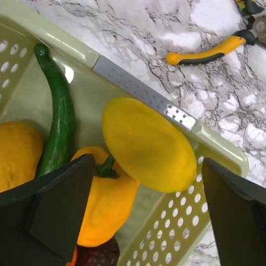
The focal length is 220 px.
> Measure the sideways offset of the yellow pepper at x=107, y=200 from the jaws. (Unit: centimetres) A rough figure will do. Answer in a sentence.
Laterally, the yellow pepper at x=107, y=200 lies away from the gripper tips by 3 cm to the left.
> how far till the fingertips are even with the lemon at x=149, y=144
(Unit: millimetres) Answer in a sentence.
In the gripper's forward direction, the gap from the tips to the lemon at x=149, y=144 measures 13 mm.
